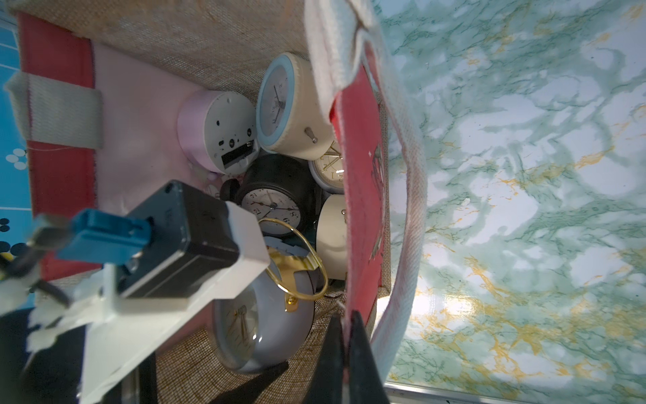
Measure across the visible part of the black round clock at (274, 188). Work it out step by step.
Actual size ≈ 8.5 cm
Edge pixels: (246, 173), (314, 209)
Apparent size = sqrt((314 - 246)^2 + (209 - 173)^2) = 77 px
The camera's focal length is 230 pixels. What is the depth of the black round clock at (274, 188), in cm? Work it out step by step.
Distance from the camera = focal length * actual size / apparent size = 230 * 8.5 / 77 = 25.4 cm
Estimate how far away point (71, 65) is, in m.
0.152
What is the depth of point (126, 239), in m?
0.087
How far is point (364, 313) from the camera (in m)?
0.099
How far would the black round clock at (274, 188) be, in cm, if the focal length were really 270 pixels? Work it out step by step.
Distance from the camera = focal length * actual size / apparent size = 270 * 8.5 / 77 = 29.8 cm
